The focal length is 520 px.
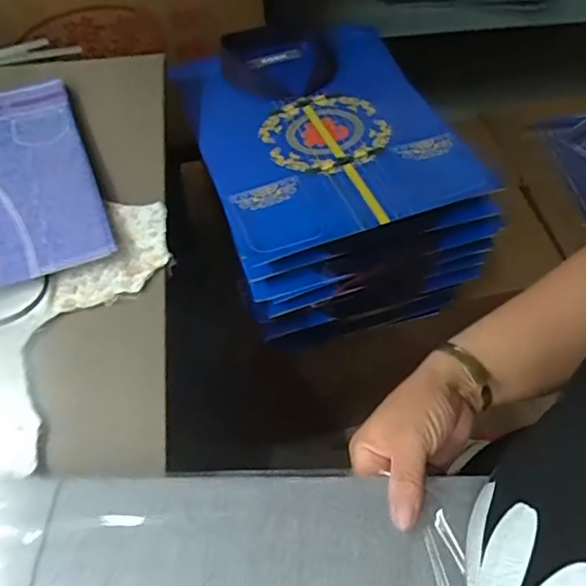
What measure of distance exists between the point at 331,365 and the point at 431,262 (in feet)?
1.139

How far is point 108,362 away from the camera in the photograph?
16.83 inches

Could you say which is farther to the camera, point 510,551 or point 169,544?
point 169,544

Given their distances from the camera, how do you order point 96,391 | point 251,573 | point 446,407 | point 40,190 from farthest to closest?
1. point 40,190
2. point 96,391
3. point 446,407
4. point 251,573

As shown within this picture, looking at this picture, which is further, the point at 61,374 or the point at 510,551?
the point at 61,374

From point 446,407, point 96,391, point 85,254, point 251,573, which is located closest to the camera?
point 251,573

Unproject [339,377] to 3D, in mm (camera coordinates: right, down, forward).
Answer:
(82, 145, 892)

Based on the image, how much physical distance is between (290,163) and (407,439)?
367mm

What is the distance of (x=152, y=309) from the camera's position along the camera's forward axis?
450 mm

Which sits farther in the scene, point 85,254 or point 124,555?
point 85,254

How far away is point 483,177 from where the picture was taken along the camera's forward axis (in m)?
0.575

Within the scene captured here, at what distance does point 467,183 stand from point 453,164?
3.3cm

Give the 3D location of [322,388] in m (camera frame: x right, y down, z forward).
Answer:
(0.052, 0.165, 0.900)

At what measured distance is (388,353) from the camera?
0.864 m

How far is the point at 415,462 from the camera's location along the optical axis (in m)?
0.331

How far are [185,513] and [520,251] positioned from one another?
78.2 centimetres

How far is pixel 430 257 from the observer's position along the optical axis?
1.933ft

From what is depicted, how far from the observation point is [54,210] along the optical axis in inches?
19.50

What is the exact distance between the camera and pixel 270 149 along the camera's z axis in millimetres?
626

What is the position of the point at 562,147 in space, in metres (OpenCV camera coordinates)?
(0.533, -0.286, 1.011)

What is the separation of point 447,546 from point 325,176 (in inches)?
15.75

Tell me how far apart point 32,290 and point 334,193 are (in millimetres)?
304

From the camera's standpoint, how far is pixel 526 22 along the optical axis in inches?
55.32
